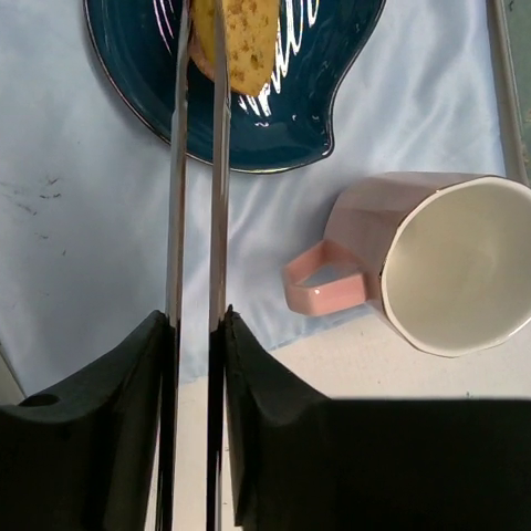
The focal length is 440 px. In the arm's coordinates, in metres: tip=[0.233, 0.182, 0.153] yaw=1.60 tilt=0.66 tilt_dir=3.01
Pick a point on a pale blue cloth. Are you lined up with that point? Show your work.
Pale blue cloth: at (40, 176)
Going straight down, the gripper lands at: (179, 248)
Error right in the image ≈ -0.084 m
Error up in the image ≈ 0.045 m
Image right, in the arm's axes = (cos(yaw), sin(yaw)) = (cos(1.60), sin(1.60)) = (-0.029, 1.000)
Image up, in the arm's axes = (-sin(yaw), cos(yaw)) = (-1.000, -0.029)
Move = error right · image right + error up · image up = -0.084 · (-0.029, 1.000) + 0.045 · (-1.000, -0.029) = (-0.043, -0.085) m
Goal = tip + move = (0.233, 0.182) + (-0.043, -0.085) = (0.190, 0.097) m
Length of the move = √((-0.043)² + (-0.085)²) = 0.095 m
Lined up (within 0.02 m)? 0.095 ≥ 0.02, so no
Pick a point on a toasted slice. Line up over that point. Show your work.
Toasted slice: at (251, 19)
Going straight down, the gripper lands at: (179, 248)
Error right in the image ≈ 0.031 m
Error up in the image ≈ 0.117 m
Image right, in the arm's axes = (cos(yaw), sin(yaw)) = (cos(1.60), sin(1.60)) = (-0.029, 1.000)
Image up, in the arm's axes = (-sin(yaw), cos(yaw)) = (-1.000, -0.029)
Move = error right · image right + error up · image up = 0.031 · (-0.029, 1.000) + 0.117 · (-1.000, -0.029) = (-0.118, 0.028) m
Goal = tip + move = (0.233, 0.182) + (-0.118, 0.028) = (0.115, 0.210) m
Length of the move = √((-0.118)² + 0.028²) = 0.121 m
Lined up before moving (within 0.02 m)? 0.121 ≥ 0.02, so no
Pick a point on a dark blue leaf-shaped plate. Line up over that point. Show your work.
Dark blue leaf-shaped plate: at (281, 127)
Going straight down, the gripper lands at: (179, 248)
Error right in the image ≈ 0.057 m
Error up in the image ≈ 0.073 m
Image right, in the arm's axes = (cos(yaw), sin(yaw)) = (cos(1.60), sin(1.60)) = (-0.029, 1.000)
Image up, in the arm's axes = (-sin(yaw), cos(yaw)) = (-1.000, -0.029)
Move = error right · image right + error up · image up = 0.057 · (-0.029, 1.000) + 0.073 · (-1.000, -0.029) = (-0.075, 0.055) m
Goal = tip + move = (0.233, 0.182) + (-0.075, 0.055) = (0.158, 0.237) m
Length of the move = √((-0.075)² + 0.055²) = 0.093 m
Lined up before moving (within 0.02 m)? 0.093 ≥ 0.02, so no
